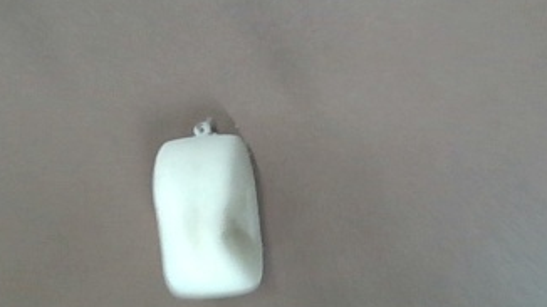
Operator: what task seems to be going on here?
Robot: it's not clear, but the gripper may be about to pick up the small white object.
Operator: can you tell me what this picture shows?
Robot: a blurry view of a whitish rounded rectangular object with a small loop at one end, lying on a plain brownish-grey surface.
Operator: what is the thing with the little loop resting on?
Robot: a plain brownish-grey surface
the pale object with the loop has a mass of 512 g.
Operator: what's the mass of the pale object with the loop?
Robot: 512 g
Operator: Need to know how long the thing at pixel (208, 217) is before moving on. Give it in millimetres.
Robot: 71
